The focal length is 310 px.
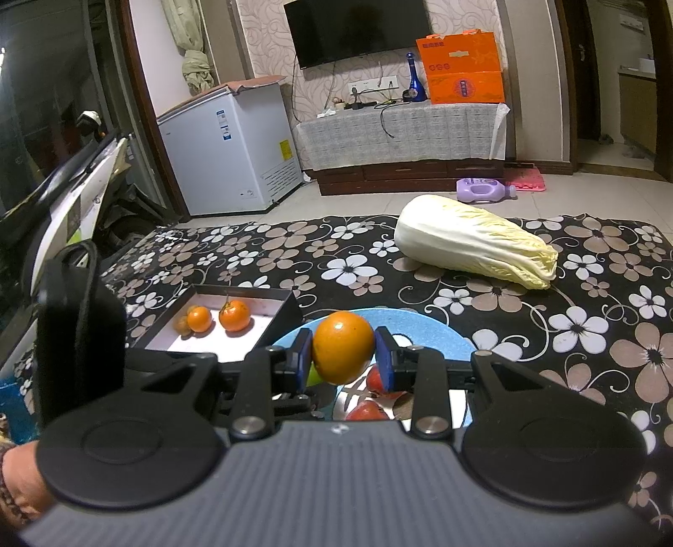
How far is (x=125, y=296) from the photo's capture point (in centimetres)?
51.1

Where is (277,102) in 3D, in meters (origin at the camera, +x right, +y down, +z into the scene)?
(-0.459, -1.118, 2.002)

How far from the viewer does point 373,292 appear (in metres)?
0.377

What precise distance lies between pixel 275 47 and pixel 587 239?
2.343 metres

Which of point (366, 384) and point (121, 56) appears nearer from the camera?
point (366, 384)

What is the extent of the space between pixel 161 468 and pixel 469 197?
5.428 feet

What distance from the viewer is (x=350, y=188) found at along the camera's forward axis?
194.6cm

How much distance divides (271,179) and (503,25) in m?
1.847

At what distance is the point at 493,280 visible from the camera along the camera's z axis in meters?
0.342

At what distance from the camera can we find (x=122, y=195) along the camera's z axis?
46.63 inches

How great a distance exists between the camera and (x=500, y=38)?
1.361 metres

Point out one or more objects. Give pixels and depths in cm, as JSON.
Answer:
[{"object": "orange", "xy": [343, 347], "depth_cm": 13.0}]

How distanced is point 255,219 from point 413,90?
130.1 cm

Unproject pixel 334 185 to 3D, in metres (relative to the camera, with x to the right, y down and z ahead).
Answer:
(-0.049, -0.471, 1.985)

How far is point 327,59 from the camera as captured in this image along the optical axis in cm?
182.5

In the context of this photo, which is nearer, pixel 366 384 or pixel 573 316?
pixel 366 384

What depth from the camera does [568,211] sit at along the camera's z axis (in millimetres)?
1272

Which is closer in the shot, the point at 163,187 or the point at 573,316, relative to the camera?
the point at 573,316
